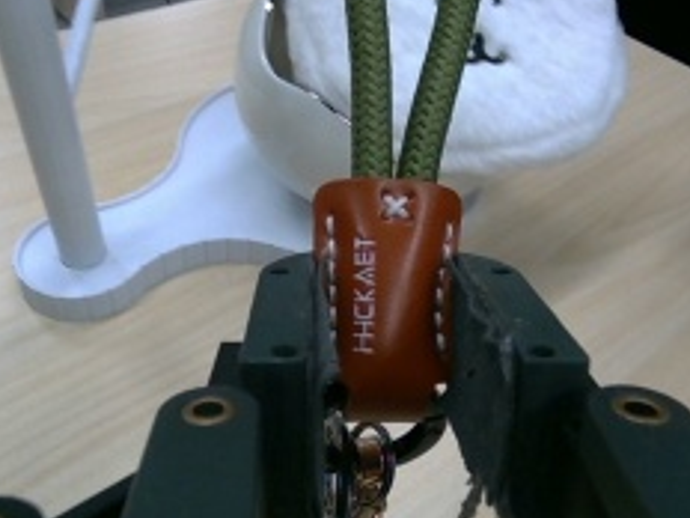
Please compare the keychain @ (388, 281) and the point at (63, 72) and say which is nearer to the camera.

the keychain @ (388, 281)

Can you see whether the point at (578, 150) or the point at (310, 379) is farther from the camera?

the point at (578, 150)

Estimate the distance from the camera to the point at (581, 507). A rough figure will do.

approx. 74 millimetres

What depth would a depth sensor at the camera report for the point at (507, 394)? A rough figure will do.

approx. 77 millimetres

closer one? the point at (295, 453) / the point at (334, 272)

the point at (295, 453)

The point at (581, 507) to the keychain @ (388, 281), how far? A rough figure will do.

approx. 42 millimetres

